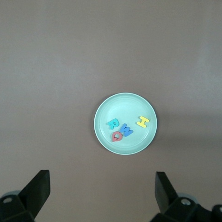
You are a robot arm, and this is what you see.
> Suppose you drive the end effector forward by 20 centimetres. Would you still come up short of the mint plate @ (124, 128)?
Yes.
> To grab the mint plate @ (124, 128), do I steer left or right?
Right.
